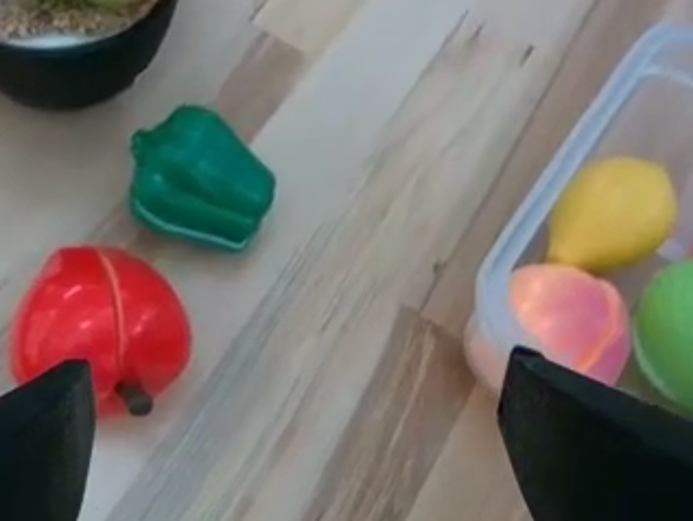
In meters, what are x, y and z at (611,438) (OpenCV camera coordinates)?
(0.029, 0.020, 0.084)

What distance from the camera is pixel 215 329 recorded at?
0.27 m

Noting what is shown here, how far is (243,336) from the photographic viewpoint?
0.893 ft

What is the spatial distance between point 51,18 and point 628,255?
0.773 feet

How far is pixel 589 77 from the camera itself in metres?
0.38

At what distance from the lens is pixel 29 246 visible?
263 mm

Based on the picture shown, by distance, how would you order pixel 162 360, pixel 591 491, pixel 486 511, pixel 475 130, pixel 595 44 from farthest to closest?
1. pixel 595 44
2. pixel 475 130
3. pixel 486 511
4. pixel 162 360
5. pixel 591 491

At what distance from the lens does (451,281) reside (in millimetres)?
307

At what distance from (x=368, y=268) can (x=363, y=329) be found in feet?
0.09

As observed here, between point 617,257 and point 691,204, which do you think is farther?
point 691,204

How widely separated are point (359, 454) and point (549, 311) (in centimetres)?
8.4

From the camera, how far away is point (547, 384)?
9.8cm

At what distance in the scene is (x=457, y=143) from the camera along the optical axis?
33.8cm

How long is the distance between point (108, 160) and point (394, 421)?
157mm

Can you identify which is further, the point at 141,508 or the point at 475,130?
the point at 475,130

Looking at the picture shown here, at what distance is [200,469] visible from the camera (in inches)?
9.75

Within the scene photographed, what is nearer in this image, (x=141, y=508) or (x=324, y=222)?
(x=141, y=508)

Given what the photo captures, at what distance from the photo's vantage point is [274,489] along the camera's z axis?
25.2 cm

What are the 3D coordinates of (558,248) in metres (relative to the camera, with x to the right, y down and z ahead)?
(0.083, -0.005, 0.300)

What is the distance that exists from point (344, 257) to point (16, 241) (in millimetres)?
133

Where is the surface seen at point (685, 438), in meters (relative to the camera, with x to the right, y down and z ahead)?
(0.035, 0.019, 0.081)

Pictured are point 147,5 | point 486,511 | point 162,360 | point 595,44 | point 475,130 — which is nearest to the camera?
point 162,360

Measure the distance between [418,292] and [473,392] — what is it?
0.04 metres
